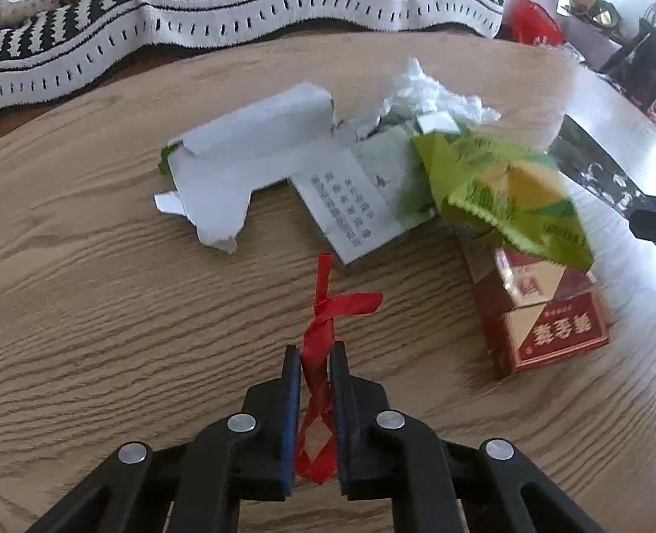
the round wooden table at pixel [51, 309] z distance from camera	5.9in
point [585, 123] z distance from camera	11.7in
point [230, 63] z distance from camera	11.7in
